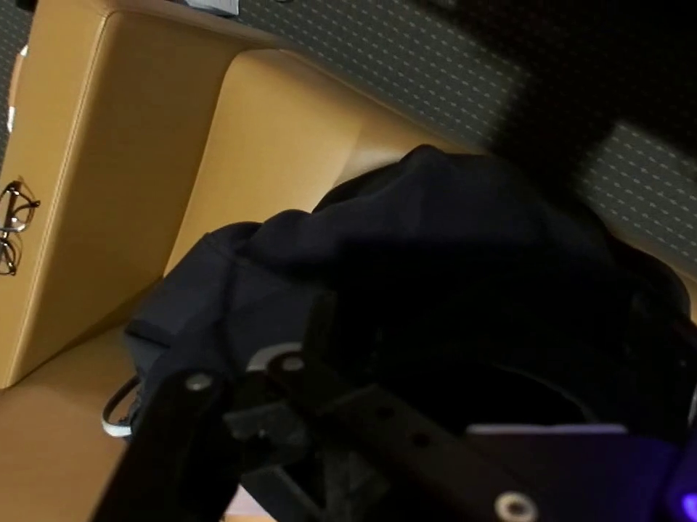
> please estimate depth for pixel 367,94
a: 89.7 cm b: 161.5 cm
a
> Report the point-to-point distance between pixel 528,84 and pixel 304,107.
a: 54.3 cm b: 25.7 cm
a
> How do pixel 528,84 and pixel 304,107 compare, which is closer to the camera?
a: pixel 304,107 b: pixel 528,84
a
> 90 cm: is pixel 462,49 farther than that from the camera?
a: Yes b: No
a
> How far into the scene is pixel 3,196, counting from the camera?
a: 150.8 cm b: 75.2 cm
b
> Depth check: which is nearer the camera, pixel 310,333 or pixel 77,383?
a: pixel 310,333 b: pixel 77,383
a
